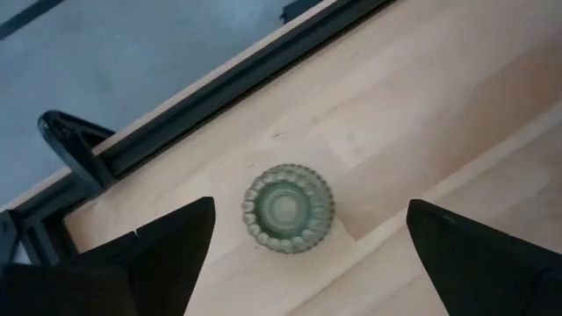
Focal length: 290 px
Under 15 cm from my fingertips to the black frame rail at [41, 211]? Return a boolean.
False
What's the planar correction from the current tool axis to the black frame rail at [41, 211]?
Left by 19.6 cm, down by 5.5 cm
